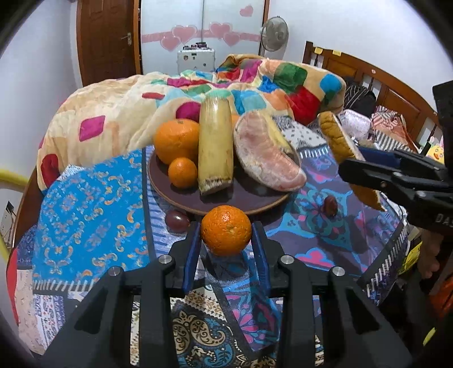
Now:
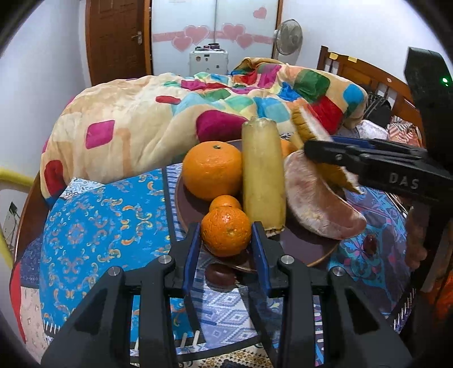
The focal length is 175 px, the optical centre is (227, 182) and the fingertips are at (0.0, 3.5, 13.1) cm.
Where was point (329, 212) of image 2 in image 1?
[272, 163]
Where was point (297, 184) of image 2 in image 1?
[246, 137]
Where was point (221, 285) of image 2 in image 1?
[177, 227]
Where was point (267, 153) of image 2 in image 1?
[216, 121]
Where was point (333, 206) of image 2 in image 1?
[276, 159]
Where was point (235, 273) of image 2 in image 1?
[189, 218]
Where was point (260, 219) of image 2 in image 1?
[207, 171]
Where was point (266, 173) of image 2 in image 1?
[214, 134]
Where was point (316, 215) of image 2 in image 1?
[258, 163]
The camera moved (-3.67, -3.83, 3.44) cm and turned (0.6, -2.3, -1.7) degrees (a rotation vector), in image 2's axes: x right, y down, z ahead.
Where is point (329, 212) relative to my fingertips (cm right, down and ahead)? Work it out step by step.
Match in image 1: (272, 163)
Lens distortion: too large to triangulate
Depth by eye: about 13.0 cm
Right of the camera: about 8.8 cm
Down from the camera: about 2.6 cm
From the fingertips = (right, down, depth) - fingertips = (8.8, 2.6, 13.0) - (0.0, 3.5, 13.1) = (8.8, -0.9, -0.1) cm
Between the fingers? no
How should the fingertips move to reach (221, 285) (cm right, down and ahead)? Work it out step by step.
Match in image 1: (177, 227)
Lens distortion: too large to triangulate
Depth by eye: about 11.9 cm
Right of the camera: about -0.4 cm
Down from the camera: about 8.0 cm
From the fingertips = (right, down, depth) - fingertips = (-0.4, 8.0, 11.9) - (0.0, 3.5, 13.1) = (-0.4, 4.5, -1.2) cm
Between the fingers? no
